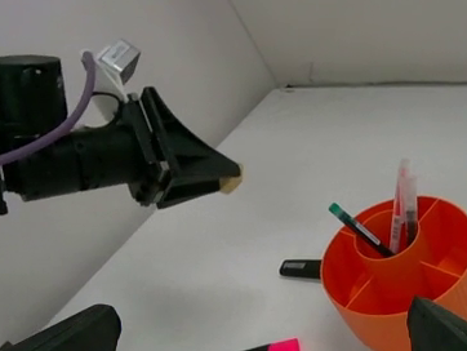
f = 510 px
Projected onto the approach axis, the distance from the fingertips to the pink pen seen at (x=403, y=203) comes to 23.6 centimetres.
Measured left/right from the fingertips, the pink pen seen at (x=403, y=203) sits 11.5 centimetres to the right.
